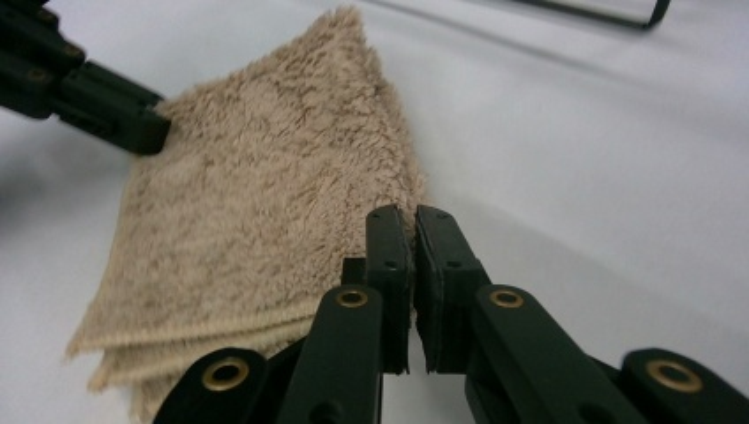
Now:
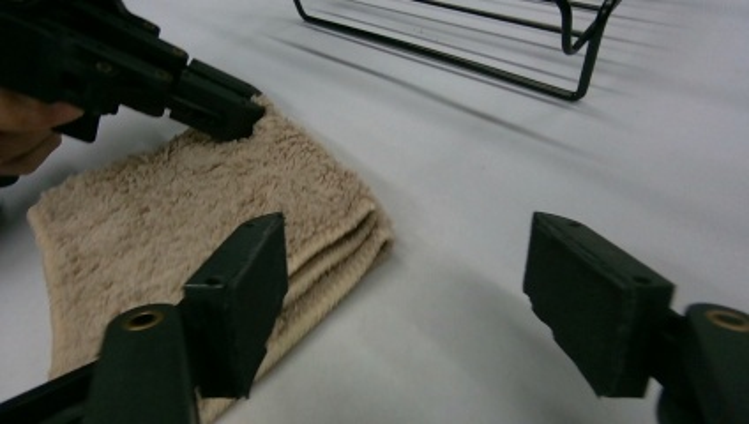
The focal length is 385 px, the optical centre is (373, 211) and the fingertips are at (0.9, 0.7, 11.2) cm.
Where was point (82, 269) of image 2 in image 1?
[142, 204]
